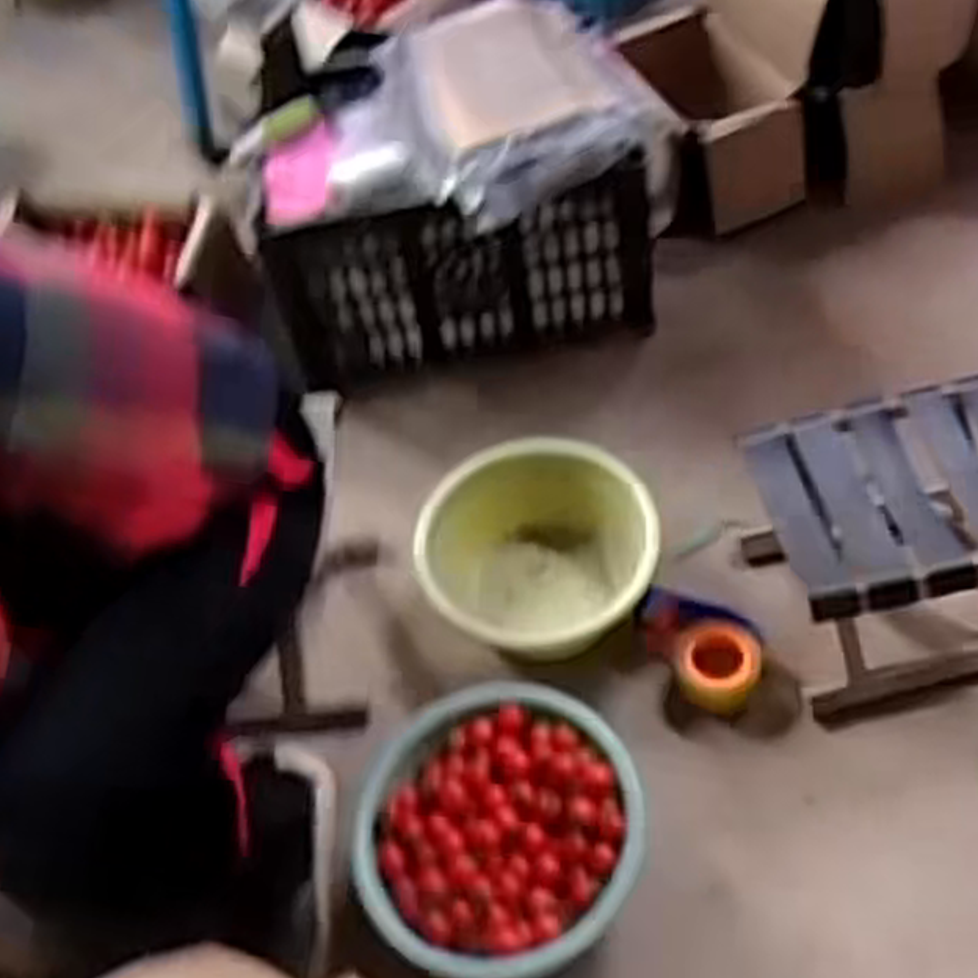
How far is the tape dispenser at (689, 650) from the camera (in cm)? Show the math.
Endpoints: (637, 616), (762, 679)
Real span ≈ 14.9 cm
Apparent span = √((762 - 637)² + (679 - 616)²) = 140 px
Focal length ≈ 1230 px
Distance = focal length · real span / apparent span = 1230 · 14.9 / 140 = 130.9 cm
